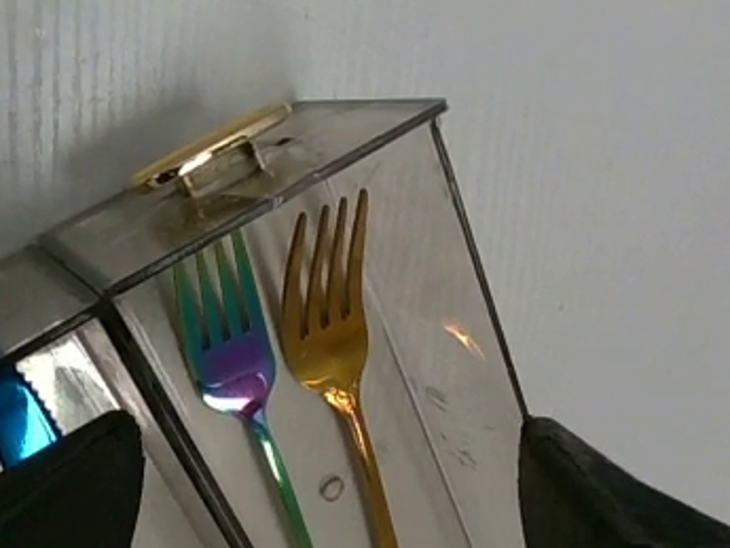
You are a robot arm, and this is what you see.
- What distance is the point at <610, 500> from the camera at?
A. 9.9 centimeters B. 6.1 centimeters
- A. 9.9 centimeters
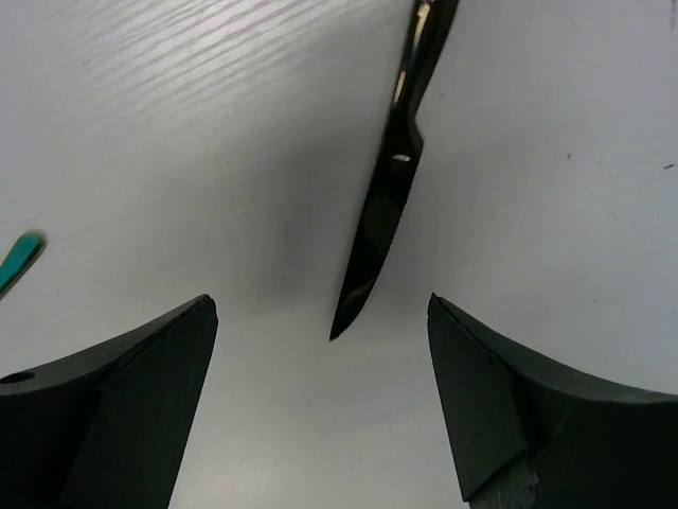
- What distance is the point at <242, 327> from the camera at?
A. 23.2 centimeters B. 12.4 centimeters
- A. 23.2 centimeters
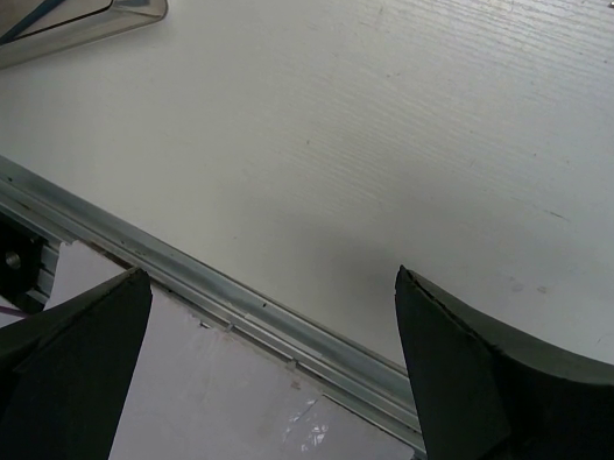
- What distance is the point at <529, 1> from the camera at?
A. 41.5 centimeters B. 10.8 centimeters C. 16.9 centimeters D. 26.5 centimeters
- D. 26.5 centimeters
